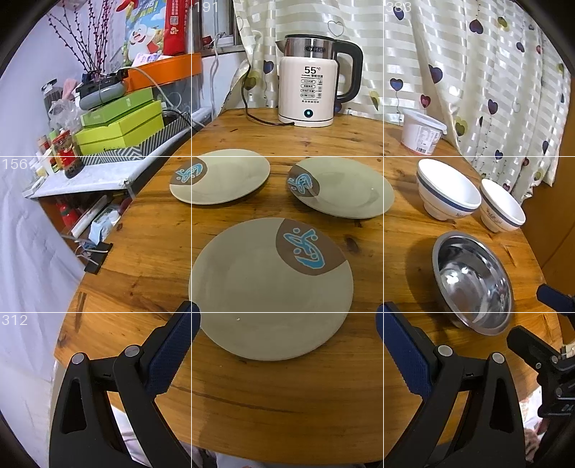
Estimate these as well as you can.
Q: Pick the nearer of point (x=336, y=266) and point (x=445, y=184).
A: point (x=336, y=266)
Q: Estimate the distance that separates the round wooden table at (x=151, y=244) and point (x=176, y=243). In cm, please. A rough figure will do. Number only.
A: 4
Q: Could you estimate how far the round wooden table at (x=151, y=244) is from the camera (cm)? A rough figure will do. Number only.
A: 23
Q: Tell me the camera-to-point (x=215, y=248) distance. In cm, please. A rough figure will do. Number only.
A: 22
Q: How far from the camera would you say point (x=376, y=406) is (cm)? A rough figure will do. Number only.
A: 13
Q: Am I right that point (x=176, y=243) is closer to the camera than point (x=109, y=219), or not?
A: yes
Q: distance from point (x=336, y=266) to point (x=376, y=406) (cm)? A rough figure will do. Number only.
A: 14
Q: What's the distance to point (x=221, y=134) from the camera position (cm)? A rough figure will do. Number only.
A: 45
